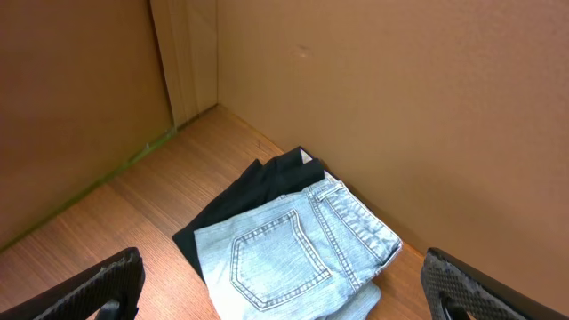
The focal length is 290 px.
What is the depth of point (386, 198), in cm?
49.3
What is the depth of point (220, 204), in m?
0.511
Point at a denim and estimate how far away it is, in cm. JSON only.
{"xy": [293, 254], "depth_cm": 42.1}
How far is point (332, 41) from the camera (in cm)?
37.3
